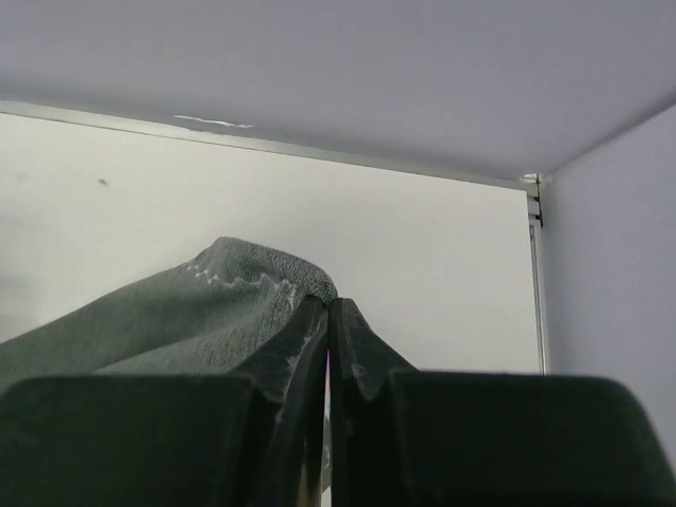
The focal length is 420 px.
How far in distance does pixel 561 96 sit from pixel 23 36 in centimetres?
56.9

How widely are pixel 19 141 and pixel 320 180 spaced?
35.7cm

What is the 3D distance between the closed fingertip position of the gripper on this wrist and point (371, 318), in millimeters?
378

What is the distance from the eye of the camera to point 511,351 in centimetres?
55.1

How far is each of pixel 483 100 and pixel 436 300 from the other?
25.1 centimetres

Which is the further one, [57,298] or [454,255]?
[454,255]

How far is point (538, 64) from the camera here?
417 mm

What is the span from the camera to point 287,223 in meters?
0.525

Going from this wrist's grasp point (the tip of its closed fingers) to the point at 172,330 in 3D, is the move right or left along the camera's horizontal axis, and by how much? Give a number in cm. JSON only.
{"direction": "left", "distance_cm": 9.7}

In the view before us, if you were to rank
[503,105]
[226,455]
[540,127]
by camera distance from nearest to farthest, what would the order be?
[226,455], [503,105], [540,127]

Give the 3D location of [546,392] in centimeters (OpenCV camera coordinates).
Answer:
(1.6, 1.1, 3.2)

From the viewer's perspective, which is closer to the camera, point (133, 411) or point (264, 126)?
point (133, 411)

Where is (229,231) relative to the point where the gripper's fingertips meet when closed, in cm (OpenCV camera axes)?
(-12.6, -4.1, 35.6)

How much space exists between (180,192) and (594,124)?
518mm

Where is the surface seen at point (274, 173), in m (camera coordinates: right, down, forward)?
(-0.079, -0.099, 0.538)

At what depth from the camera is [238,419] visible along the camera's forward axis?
0.031 m

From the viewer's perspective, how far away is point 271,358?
85mm

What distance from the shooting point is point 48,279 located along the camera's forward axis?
1.470ft

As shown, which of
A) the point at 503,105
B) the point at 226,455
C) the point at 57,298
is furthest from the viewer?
the point at 503,105

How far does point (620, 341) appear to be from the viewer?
49.4 cm

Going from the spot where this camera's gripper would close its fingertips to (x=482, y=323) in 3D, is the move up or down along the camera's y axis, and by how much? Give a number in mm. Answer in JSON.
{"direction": "down", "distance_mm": 79}

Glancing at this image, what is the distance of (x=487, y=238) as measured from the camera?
586mm

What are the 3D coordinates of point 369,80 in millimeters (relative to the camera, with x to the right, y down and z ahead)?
(37, -185, 451)

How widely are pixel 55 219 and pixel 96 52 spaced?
188 mm

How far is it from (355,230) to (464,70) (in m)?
0.225

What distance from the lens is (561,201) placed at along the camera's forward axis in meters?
0.619

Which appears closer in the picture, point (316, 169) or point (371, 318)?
point (371, 318)
